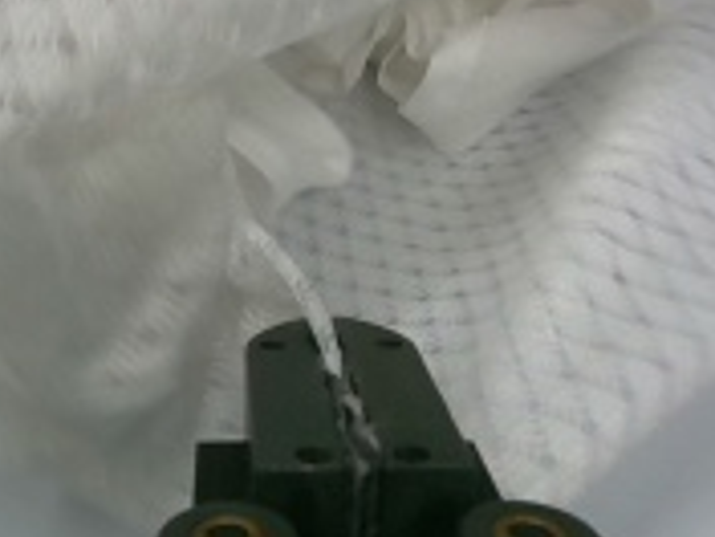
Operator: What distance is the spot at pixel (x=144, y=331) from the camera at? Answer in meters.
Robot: Estimated at 0.110 meters.
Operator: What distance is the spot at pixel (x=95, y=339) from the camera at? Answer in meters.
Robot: Estimated at 0.109 meters.
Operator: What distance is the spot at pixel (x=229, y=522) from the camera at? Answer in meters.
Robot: Estimated at 0.070 meters.
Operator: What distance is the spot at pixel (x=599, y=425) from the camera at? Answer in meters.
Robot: Estimated at 0.113 meters.
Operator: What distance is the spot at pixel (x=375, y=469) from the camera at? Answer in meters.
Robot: Estimated at 0.077 meters.
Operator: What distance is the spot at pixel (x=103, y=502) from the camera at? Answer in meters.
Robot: Estimated at 0.139 meters.
